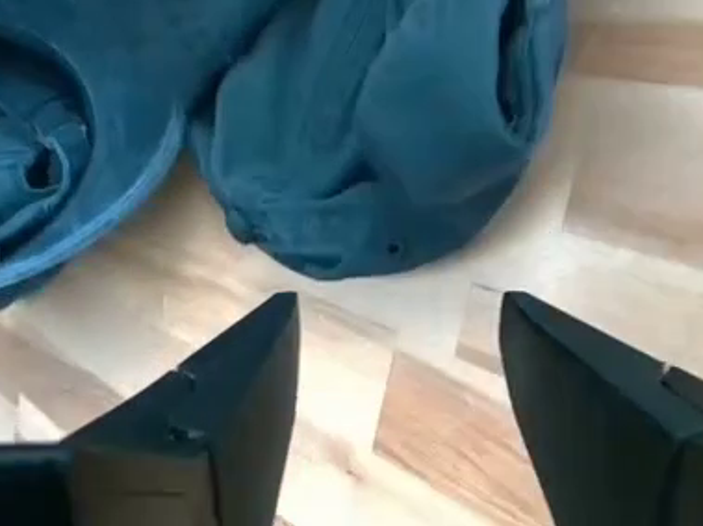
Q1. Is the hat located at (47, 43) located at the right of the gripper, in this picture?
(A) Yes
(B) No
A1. (B) No

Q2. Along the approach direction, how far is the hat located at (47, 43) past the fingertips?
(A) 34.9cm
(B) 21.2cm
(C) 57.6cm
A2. (B) 21.2cm

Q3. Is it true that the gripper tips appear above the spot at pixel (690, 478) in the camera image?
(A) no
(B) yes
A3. (B) yes

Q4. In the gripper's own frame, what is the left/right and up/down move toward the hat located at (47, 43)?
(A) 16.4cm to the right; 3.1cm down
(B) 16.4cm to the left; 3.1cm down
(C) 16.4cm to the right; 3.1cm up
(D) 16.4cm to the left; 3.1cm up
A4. (D) 16.4cm to the left; 3.1cm up

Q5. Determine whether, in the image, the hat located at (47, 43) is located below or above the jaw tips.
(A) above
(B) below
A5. (A) above

